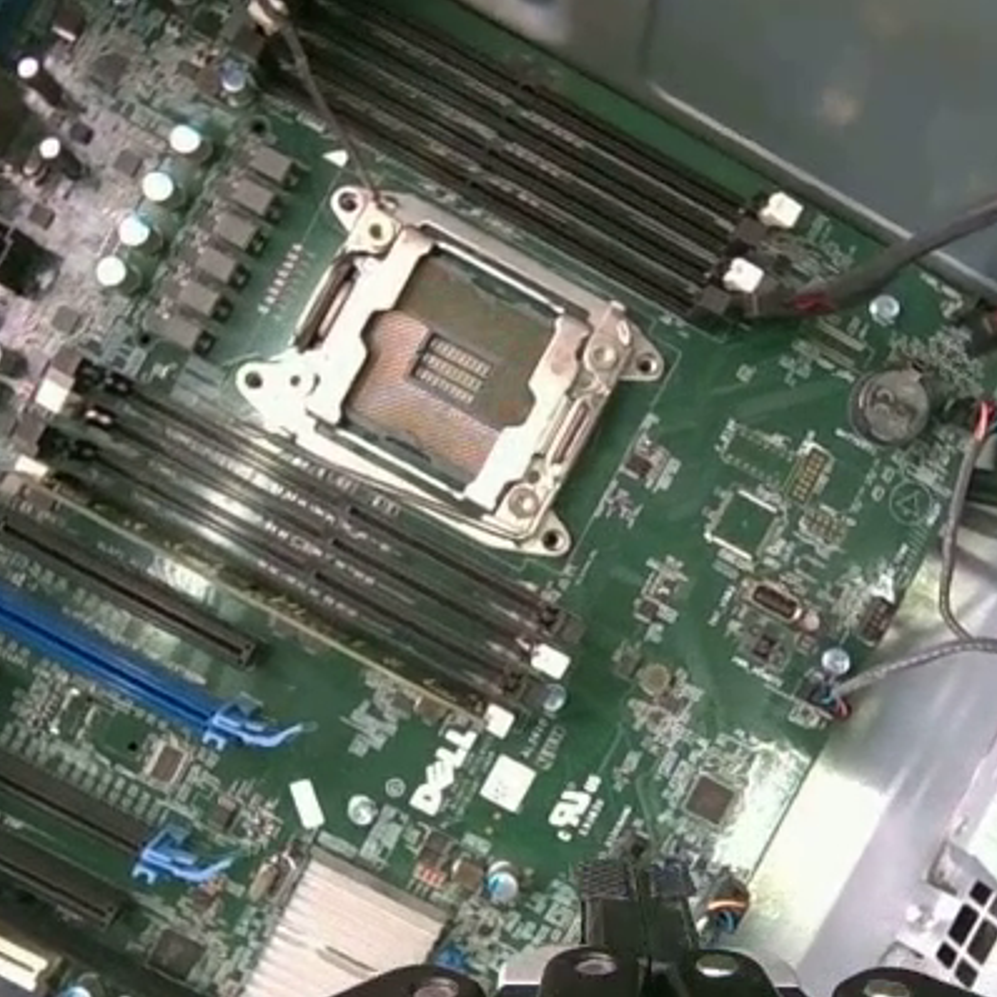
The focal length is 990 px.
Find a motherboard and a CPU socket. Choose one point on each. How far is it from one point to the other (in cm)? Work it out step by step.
Motherboard: pixel (324, 537), depth ≈ 27.3 cm
CPU socket: pixel (447, 374), depth ≈ 27.5 cm
Offset in the image plane ≈ 5.7 cm
Depth offset = 27.5 − 27.3 = 0.2 cm
Distance = √(offset in the image plane² + depth offset²) = √(5.7² + 0.2²) = 5.7 cm
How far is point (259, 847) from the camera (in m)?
0.28
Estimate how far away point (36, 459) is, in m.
0.26
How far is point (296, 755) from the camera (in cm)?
27.9
